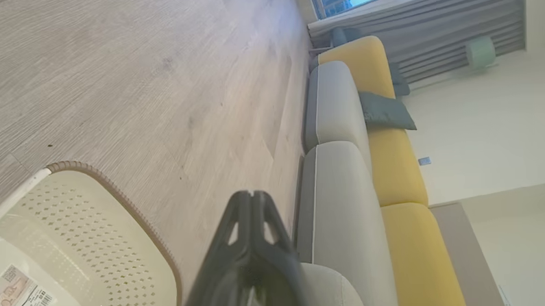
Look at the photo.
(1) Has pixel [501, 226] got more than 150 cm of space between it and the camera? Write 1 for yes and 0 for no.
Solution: 1
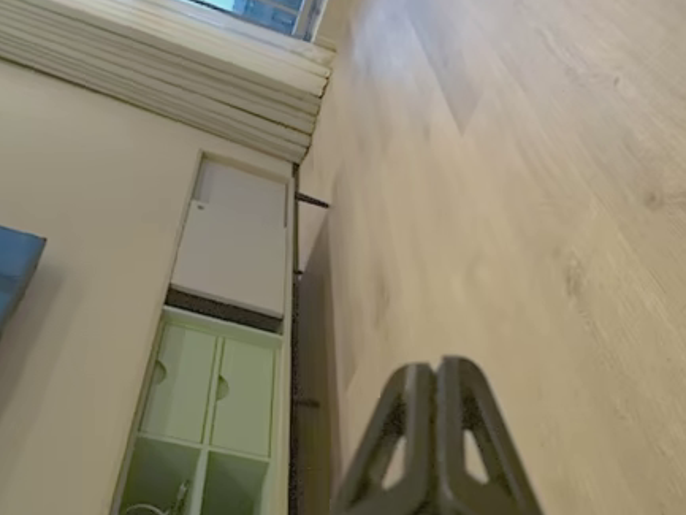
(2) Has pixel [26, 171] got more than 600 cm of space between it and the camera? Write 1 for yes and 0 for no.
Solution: 0
